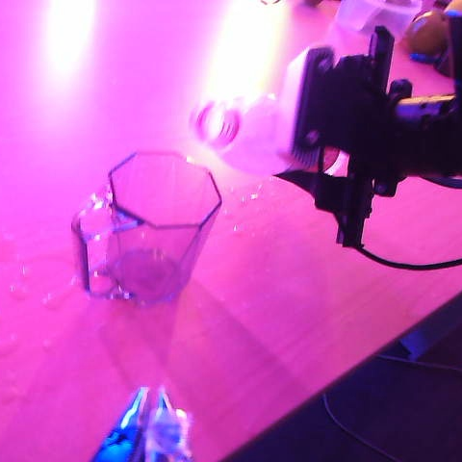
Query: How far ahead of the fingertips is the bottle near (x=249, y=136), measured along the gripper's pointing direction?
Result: 9.5in
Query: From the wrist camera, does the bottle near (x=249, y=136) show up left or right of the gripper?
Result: right
